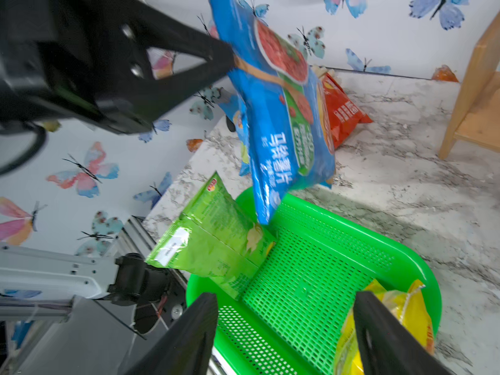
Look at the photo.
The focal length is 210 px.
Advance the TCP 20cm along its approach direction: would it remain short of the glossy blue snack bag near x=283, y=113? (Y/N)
N.

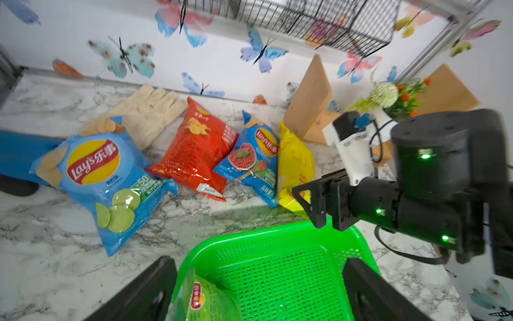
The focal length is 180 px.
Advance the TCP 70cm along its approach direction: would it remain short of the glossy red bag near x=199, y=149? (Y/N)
N.

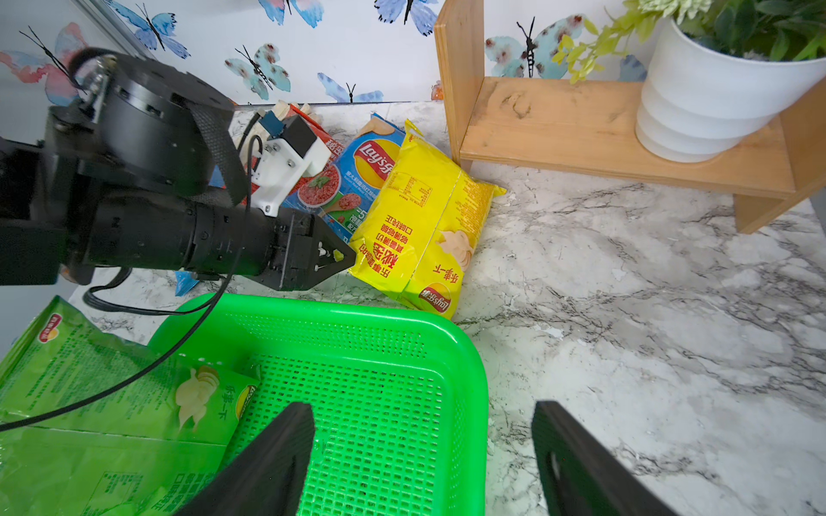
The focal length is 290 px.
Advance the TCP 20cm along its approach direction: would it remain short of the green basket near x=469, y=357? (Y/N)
N.

